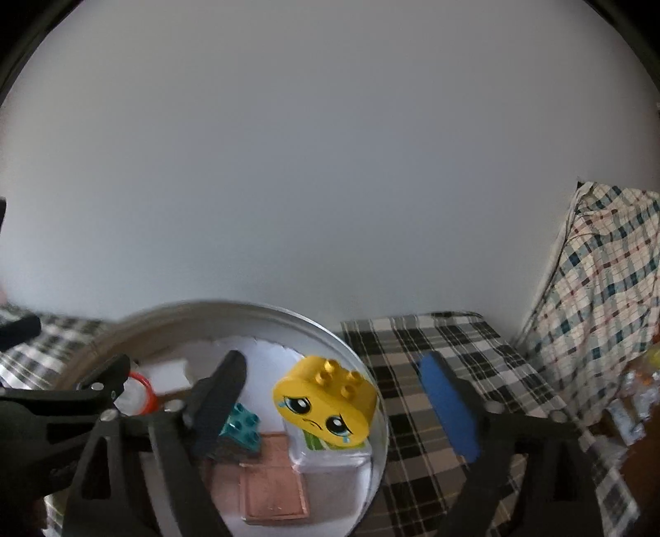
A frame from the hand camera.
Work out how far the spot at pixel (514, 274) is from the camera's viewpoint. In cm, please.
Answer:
37.1cm
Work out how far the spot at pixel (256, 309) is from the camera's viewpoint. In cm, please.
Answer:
24.1cm
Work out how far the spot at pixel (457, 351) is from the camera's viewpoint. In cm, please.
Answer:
29.3cm
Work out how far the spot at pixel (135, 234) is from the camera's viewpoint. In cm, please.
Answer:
25.4cm
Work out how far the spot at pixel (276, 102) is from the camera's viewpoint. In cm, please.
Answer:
22.0cm
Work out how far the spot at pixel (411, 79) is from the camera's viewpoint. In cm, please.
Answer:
22.1cm
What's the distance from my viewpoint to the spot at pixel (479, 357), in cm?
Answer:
27.8cm
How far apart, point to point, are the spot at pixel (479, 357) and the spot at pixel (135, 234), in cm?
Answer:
47.4cm
